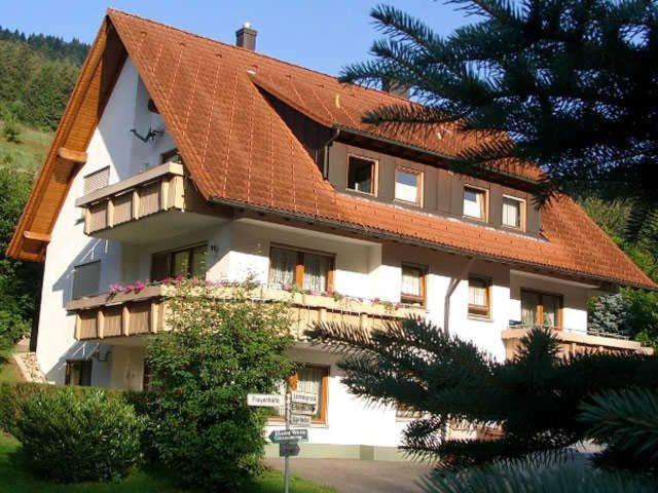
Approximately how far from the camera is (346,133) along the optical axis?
77.4 ft

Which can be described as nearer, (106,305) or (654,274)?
(654,274)

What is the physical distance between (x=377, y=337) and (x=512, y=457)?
510 millimetres

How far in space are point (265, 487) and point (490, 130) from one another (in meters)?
15.5

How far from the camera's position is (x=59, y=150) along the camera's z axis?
28203 mm

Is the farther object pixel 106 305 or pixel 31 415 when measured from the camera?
pixel 106 305

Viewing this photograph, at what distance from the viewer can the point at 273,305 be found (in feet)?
59.1

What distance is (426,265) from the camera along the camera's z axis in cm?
2498

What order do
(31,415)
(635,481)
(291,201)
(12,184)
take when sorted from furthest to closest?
(12,184)
(291,201)
(31,415)
(635,481)

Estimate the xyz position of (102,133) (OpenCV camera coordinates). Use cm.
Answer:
(-654, -328, 2778)

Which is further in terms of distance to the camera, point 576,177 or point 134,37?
point 134,37

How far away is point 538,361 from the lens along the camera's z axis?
256 cm

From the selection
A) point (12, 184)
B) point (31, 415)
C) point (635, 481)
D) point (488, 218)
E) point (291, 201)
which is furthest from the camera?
point (12, 184)

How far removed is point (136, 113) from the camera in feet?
85.6

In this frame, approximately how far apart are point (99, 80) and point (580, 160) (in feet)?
86.8

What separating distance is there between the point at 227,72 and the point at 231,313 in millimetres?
10877

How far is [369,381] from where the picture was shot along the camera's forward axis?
9.28 ft

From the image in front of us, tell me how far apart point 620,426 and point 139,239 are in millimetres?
23927

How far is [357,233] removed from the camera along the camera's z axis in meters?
23.0

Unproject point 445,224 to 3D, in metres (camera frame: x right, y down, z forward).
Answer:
(3.05, -0.58, 25.16)

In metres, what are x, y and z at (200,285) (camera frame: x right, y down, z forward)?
(-2.42, 0.73, 18.23)

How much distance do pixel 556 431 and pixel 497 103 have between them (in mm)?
888

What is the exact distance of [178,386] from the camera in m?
17.2
